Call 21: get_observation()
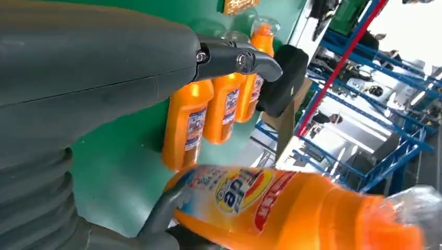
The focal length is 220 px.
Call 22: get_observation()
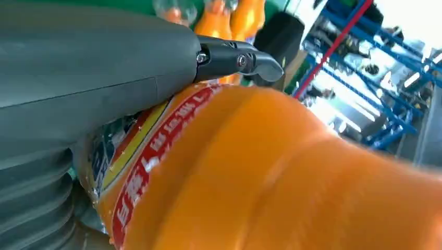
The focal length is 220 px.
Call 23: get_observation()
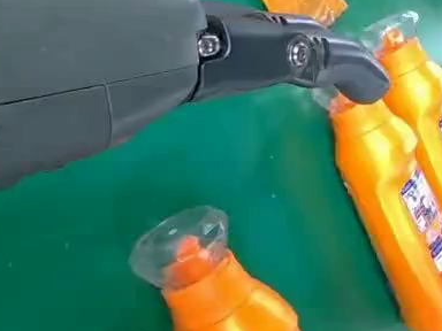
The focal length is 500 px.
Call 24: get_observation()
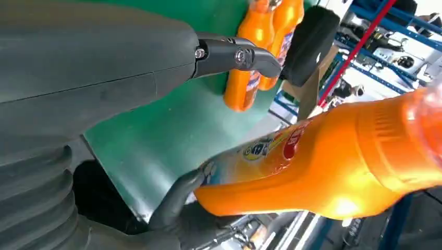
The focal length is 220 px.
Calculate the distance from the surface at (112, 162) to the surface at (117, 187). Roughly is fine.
8 centimetres.
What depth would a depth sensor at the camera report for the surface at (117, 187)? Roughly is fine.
44 centimetres.
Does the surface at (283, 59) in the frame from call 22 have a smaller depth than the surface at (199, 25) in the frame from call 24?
No.
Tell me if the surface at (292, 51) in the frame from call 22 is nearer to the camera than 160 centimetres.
Yes.
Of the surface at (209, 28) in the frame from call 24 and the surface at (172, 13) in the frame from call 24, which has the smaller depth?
The surface at (172, 13) in the frame from call 24.
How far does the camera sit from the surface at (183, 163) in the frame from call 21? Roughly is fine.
48 centimetres.
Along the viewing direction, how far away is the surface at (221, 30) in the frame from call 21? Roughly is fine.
45 centimetres.
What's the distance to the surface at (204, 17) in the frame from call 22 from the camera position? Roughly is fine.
41 centimetres.
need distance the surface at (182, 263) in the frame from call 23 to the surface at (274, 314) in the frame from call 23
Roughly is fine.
6 centimetres.
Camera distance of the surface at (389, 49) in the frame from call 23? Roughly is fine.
50 centimetres.
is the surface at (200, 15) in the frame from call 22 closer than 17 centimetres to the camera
No.
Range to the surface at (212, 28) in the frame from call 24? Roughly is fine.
40 centimetres.
